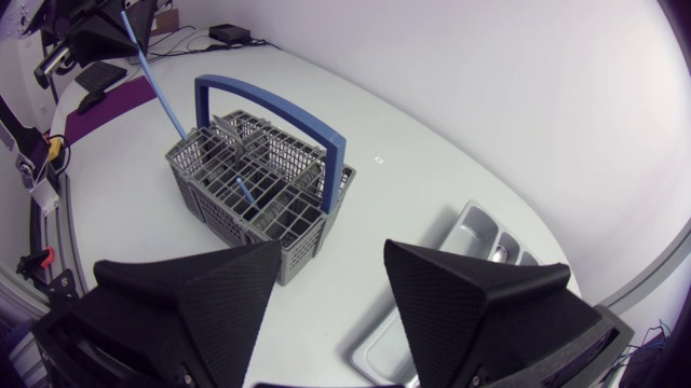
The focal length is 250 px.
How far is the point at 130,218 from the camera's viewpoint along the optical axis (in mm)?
310

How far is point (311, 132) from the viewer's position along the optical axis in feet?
0.674

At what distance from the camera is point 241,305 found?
7.0 cm

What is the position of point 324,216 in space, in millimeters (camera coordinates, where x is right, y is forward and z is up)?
(-12, 255, -36)

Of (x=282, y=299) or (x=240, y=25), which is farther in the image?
(x=240, y=25)

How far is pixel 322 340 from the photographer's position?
0.880 feet

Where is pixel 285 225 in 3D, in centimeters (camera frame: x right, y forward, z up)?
(-5.4, 25.8, -4.8)

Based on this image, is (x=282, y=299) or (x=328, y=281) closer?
(x=282, y=299)

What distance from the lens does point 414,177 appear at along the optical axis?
0.519 meters

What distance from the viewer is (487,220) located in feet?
1.330

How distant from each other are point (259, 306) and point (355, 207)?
1.151ft

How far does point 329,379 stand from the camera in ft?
0.758

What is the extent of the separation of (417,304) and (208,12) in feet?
5.868

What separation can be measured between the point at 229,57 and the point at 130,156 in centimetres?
59.4

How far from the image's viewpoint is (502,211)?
505mm

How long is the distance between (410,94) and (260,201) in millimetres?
605

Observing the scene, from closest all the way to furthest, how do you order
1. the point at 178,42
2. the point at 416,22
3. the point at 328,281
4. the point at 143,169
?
the point at 328,281 < the point at 143,169 < the point at 416,22 < the point at 178,42

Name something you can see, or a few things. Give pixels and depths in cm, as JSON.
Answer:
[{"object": "basket", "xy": [259, 177], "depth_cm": 28.0}]
